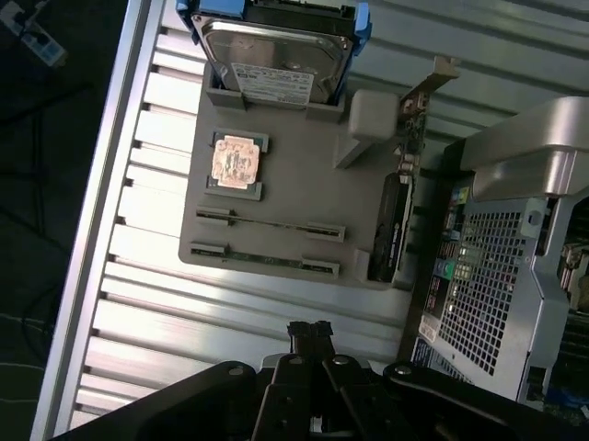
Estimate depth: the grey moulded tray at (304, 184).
0.361 meters
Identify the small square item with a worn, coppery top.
It looks like a computer processor.
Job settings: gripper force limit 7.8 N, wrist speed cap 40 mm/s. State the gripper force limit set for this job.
7.8 N
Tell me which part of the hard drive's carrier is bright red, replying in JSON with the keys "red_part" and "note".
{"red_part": null, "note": "No part of the carrier is bright red; its coloured parts are blue."}
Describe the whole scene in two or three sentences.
A grey fixture holding computer parts sits on a ribbed metal work surface, with a metal computer case to its right. The fixture holds a hard drive in a blue-edged carrier, a square chip with a coppery top, two thin green boards and an expansion card. A dark gripper reaches in from the bottom of the view.
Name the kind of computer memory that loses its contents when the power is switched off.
Volatile memory, such as RAM
